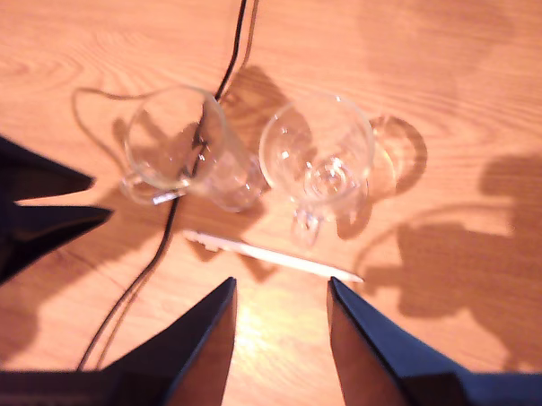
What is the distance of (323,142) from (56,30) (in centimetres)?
30.3

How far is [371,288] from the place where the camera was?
0.31 meters

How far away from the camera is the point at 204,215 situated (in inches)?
13.71

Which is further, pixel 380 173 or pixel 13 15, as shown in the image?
pixel 13 15

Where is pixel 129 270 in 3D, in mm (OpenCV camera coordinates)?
(-122, 58, 354)

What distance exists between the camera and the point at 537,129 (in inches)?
11.91

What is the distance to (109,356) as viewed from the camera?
1.132ft

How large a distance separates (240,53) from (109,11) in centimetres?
15.0

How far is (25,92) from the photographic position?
16.25 inches

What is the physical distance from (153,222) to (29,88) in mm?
200

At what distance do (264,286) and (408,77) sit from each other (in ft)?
0.68

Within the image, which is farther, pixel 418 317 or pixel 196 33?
pixel 196 33

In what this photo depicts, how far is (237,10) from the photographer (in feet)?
1.24

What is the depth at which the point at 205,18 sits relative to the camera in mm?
384

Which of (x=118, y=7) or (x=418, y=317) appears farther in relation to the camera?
(x=118, y=7)

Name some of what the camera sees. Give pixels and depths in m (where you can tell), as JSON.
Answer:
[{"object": "thin black cable", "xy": [161, 247]}, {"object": "slim white pointed pen", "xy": [269, 257], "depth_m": 0.327}]

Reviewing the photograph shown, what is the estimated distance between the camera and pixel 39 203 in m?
0.38

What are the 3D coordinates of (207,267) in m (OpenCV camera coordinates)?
(-0.053, 0.054, 0.339)
